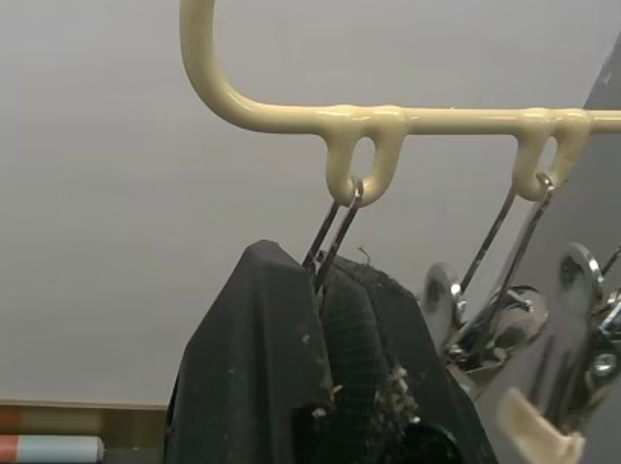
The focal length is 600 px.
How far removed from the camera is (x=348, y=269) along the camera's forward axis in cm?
9.6

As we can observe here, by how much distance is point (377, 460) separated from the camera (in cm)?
6.5

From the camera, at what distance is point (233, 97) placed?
4.77 inches

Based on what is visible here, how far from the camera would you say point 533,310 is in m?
0.127

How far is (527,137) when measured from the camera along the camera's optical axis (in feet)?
0.397

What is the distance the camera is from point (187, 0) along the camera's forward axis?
0.088m

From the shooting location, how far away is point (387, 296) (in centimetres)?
8.4

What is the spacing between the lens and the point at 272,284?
7.8 centimetres

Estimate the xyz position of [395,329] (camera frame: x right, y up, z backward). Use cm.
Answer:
(1.0, -1.2, -7.6)

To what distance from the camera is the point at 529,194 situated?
0.144 metres
